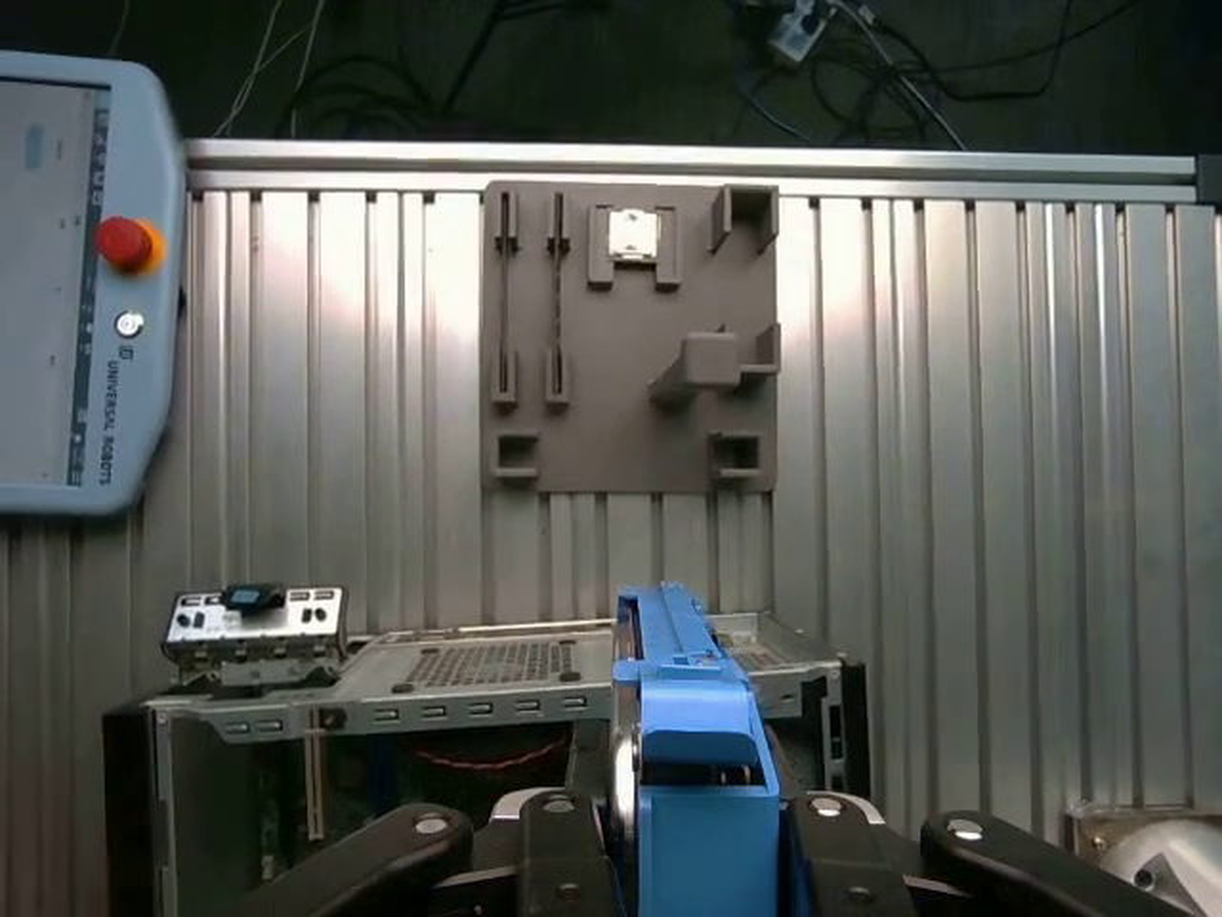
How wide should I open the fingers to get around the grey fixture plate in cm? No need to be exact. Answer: roughly 20 cm
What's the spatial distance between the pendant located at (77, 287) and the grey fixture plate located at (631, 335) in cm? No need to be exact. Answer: roughly 36 cm
